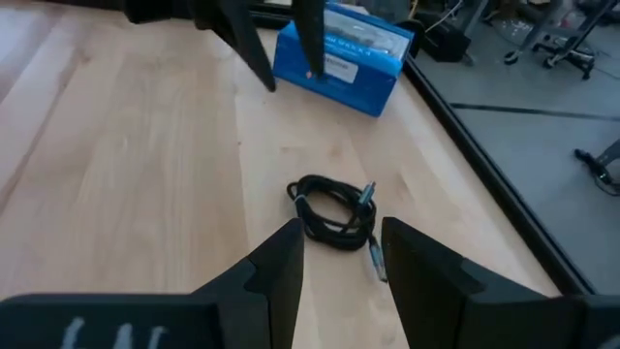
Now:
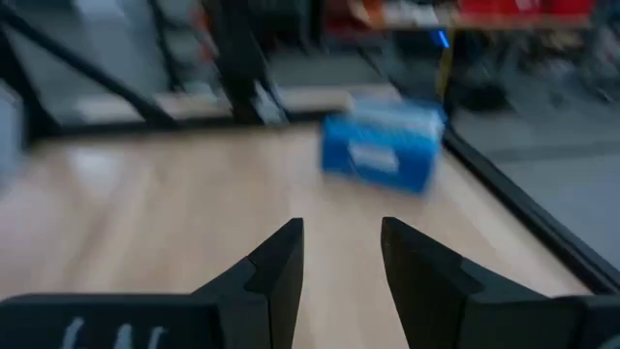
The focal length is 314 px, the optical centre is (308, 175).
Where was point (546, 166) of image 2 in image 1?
[487, 119]
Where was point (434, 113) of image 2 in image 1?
[404, 36]
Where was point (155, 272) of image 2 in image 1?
[73, 162]
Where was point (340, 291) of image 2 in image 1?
[282, 198]
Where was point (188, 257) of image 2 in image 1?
[115, 150]
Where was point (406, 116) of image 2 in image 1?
[374, 33]
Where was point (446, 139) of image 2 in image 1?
[407, 65]
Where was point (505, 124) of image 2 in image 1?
[460, 74]
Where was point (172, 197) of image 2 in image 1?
[98, 83]
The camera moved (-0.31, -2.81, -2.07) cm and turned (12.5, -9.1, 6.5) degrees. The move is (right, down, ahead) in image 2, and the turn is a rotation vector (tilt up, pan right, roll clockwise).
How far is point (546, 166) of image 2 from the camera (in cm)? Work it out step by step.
In image 1: (487, 119)
Lens distortion: small
Without the rotation = (487, 119) rotated by (-12.5, 9.1, -6.5) degrees = (550, 161)
Parallax in y = 161 - 166 = -5 px, too small to triangulate
Depth ~ 190.4 cm
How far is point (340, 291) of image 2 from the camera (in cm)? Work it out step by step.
In image 1: (282, 198)
Lens distortion: small
Without the rotation = (282, 198) rotated by (-12.5, 9.1, -6.5) degrees = (339, 269)
Parallax in y = 269 - 291 = -22 px
Pixels from centre = 269 - 175 = 94 px
Depth = (focal length * move down - pixels from centre * move ahead) / parallax = (314 * (-2.81) - 94 * (-2.07)) / (-22) = (-882.34 - (-194.58)) / (-22) = -687.76 / (-22) = 31.3 cm
